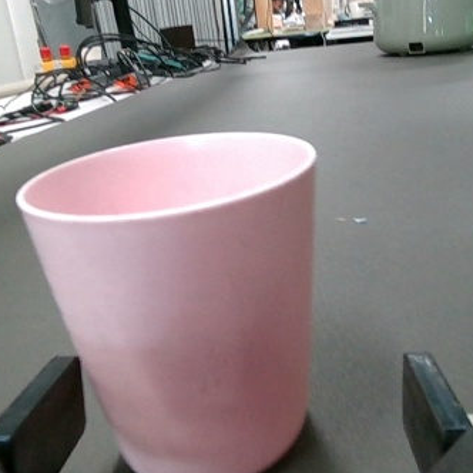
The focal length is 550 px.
Prompt: For the TCP to reach the cup at (180, 308), what translation is needed in the TCP frame, in cm? Just the number. Positive means right and up and forward.
Response: [-1, 4, -5]

